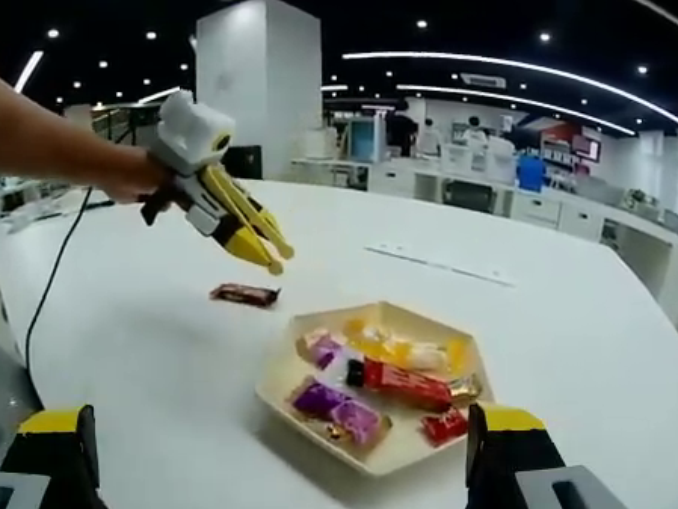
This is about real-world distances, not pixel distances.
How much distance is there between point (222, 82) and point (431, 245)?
310.0 cm

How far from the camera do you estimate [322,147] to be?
278.7 cm

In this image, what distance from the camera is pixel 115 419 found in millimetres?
197

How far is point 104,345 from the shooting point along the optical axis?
0.29 metres

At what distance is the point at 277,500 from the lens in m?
0.16

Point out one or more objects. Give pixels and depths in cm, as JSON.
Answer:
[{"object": "tray", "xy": [287, 414], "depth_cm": 20.8}, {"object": "snack bar", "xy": [245, 296], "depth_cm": 40.7}]

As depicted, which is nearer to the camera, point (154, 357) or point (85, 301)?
point (154, 357)

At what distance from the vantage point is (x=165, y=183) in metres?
0.29

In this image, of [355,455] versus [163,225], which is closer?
[355,455]

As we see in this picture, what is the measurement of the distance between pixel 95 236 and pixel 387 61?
587.0 cm

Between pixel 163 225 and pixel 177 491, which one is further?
pixel 163 225

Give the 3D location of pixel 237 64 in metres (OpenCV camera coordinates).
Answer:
(-0.934, -1.946, 2.695)

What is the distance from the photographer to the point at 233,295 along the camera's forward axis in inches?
16.32

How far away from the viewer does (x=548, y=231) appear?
3.042 ft

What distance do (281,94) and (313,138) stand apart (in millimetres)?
606

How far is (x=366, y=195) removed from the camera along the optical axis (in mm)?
1190

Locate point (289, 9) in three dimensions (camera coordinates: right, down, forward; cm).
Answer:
(-39.8, -264.9, 267.0)

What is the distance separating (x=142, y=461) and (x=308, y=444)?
131 millimetres
